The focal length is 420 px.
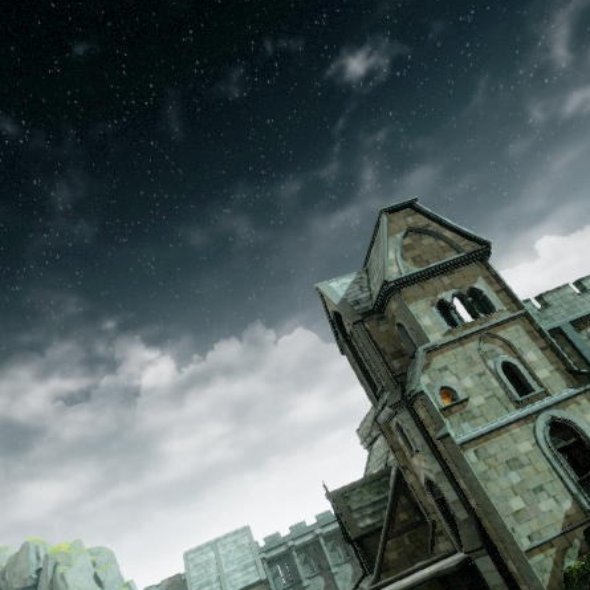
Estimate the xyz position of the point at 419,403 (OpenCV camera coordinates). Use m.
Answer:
(6.21, 5.57, 21.76)

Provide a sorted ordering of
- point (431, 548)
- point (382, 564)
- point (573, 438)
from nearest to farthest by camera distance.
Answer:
point (573, 438), point (431, 548), point (382, 564)

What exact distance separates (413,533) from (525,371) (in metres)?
12.6

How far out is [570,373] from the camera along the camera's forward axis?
21.6m

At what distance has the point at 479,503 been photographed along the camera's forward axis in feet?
59.1

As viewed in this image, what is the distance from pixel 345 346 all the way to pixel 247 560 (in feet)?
112

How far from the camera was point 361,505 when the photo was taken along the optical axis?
92.0 feet

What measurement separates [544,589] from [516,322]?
12.0m

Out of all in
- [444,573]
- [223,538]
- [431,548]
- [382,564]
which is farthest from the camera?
[223,538]

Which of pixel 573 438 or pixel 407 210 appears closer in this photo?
pixel 573 438

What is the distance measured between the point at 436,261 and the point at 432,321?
12.8ft

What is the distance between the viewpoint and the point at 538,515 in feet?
58.4

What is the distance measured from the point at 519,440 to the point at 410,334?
6961 mm

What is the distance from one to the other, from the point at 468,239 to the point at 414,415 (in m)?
10.5

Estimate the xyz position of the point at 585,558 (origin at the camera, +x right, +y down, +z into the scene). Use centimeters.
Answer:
(1081, 995, 1622)

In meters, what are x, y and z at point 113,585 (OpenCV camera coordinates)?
(-21.00, 33.60, 44.54)

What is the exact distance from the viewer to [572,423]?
65.4 feet

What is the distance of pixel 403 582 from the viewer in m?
20.1

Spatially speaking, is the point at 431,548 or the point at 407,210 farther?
the point at 407,210

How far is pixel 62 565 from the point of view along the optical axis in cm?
4406

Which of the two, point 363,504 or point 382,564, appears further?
point 363,504

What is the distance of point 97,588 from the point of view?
143ft

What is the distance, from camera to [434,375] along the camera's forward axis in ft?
69.5
